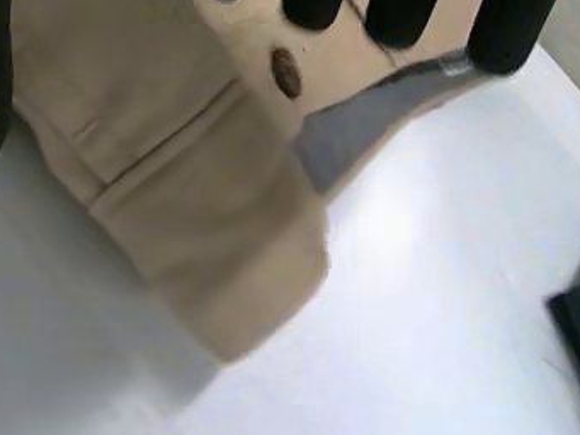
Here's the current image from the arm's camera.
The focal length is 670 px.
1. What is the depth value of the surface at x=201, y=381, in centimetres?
Somewhere near 16.1 cm.
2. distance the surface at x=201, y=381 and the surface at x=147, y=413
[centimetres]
Roughly 1.7 cm.
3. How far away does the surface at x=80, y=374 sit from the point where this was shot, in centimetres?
Looks like 14.2 cm.
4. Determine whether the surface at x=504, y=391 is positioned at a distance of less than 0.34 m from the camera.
Yes
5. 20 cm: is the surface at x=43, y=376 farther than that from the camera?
No
